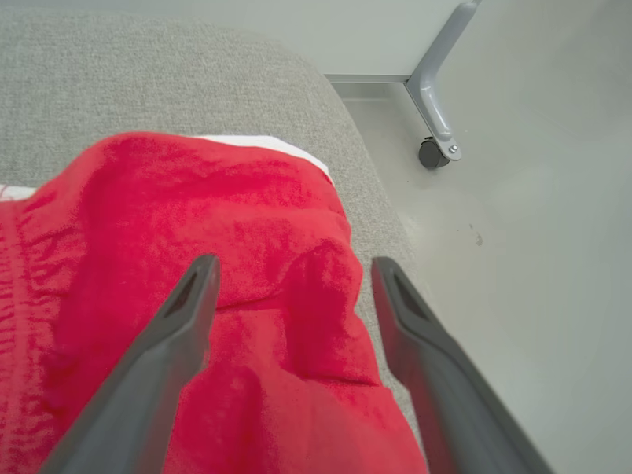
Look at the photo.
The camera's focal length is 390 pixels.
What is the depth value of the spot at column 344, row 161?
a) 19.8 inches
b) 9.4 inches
b
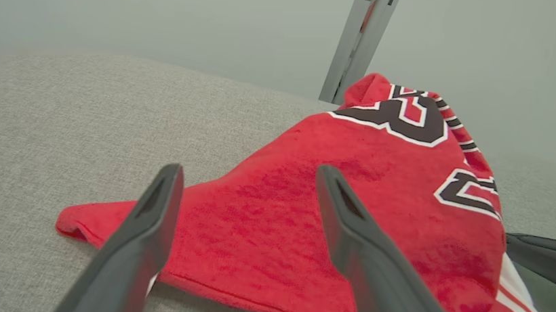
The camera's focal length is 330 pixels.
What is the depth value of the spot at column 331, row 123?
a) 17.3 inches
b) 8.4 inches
b
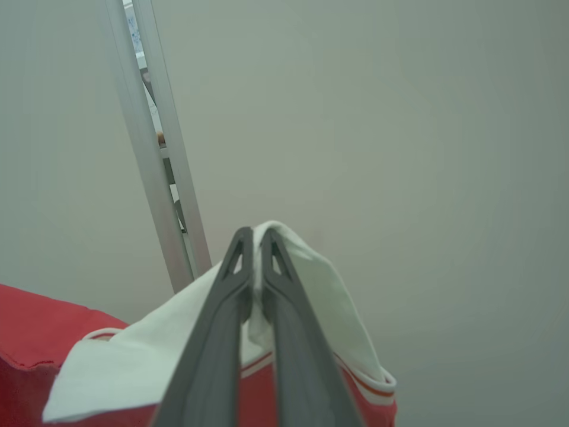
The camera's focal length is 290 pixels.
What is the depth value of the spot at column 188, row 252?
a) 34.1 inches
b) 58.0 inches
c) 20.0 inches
c
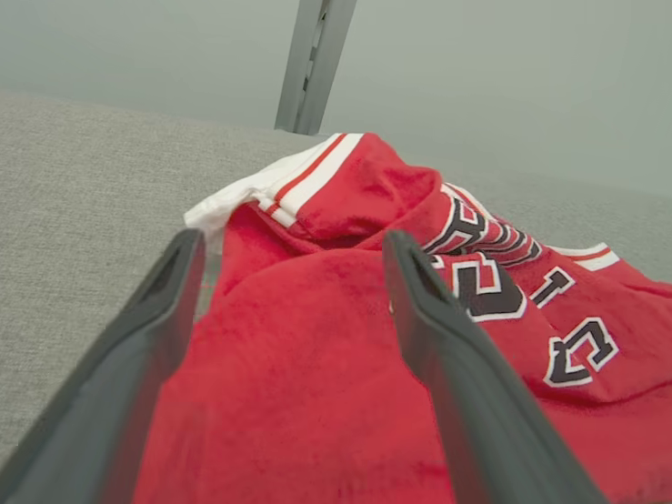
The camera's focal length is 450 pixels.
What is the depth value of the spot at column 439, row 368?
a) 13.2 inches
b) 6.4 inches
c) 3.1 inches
c
